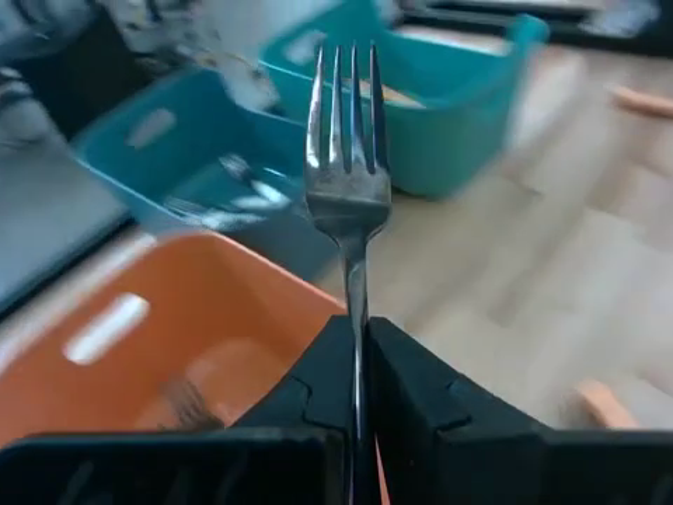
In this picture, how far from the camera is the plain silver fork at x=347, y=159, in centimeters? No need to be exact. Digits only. 12
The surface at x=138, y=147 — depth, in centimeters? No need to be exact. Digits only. 51
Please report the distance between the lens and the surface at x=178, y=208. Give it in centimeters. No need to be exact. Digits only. 51
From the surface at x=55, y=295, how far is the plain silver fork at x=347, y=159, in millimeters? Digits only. 469
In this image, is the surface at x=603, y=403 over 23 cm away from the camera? Yep
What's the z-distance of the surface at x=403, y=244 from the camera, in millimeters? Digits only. 432
